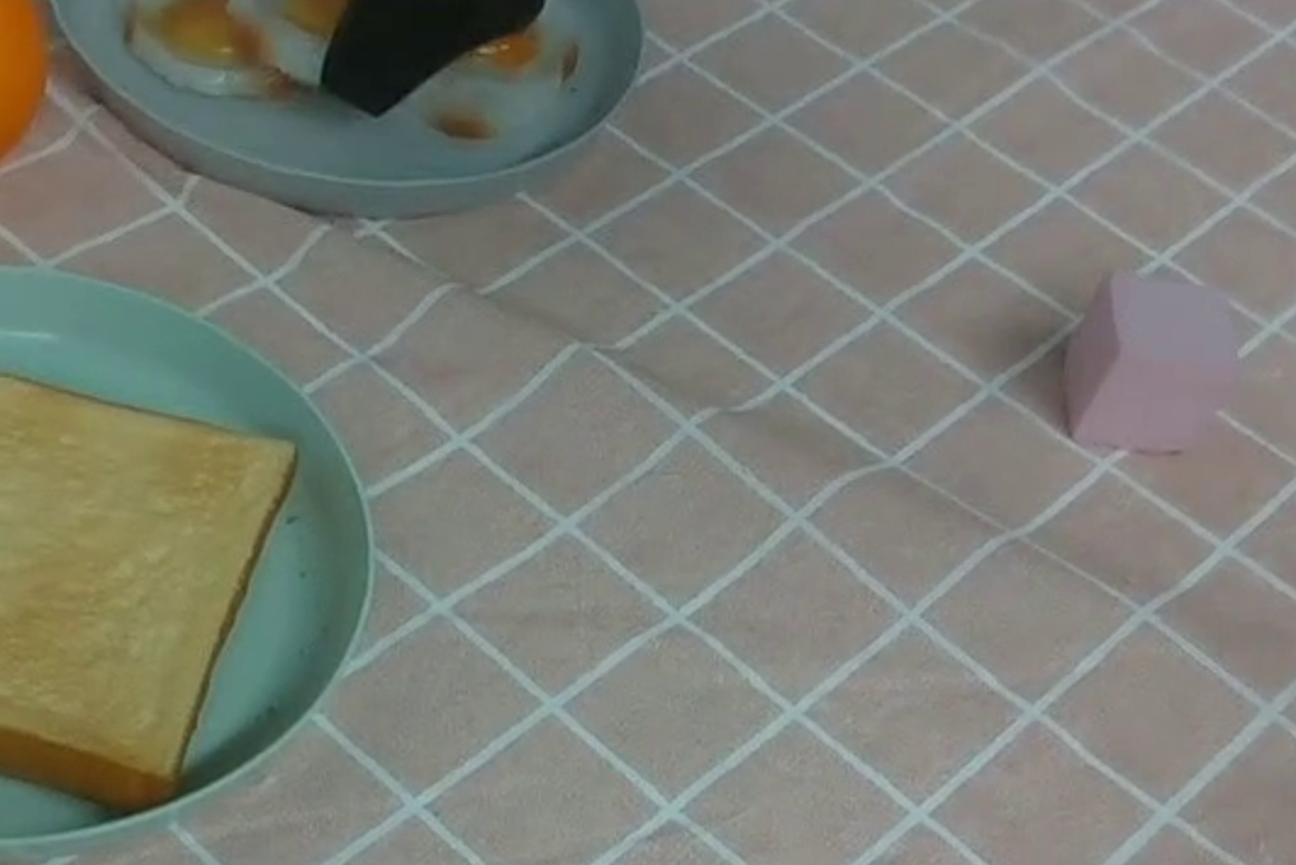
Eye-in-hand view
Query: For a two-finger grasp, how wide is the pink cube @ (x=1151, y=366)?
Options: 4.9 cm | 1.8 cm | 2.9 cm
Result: 4.9 cm
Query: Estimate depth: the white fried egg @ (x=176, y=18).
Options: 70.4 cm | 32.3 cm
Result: 70.4 cm
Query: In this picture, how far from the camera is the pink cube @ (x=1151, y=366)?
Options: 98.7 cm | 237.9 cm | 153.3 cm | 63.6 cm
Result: 63.6 cm
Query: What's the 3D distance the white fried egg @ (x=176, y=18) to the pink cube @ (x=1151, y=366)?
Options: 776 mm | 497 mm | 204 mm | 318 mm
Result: 318 mm
